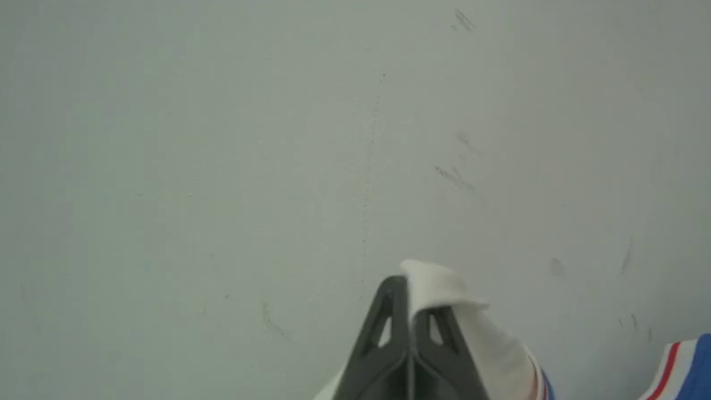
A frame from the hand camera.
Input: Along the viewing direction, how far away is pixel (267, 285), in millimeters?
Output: 272 millimetres
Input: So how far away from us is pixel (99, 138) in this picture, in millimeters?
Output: 258 millimetres
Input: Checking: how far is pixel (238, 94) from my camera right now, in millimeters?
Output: 262 millimetres
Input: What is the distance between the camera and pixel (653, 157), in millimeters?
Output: 281 millimetres
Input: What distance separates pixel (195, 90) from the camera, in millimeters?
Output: 261 millimetres
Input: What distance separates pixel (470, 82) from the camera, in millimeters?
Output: 273 millimetres
